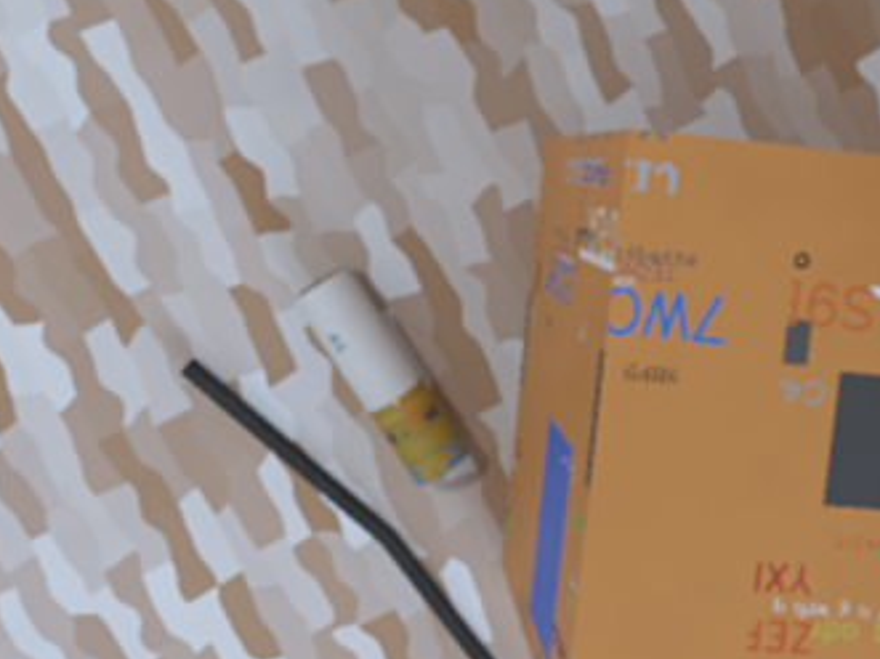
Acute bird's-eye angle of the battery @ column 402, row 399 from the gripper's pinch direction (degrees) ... 57°
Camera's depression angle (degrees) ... 82°
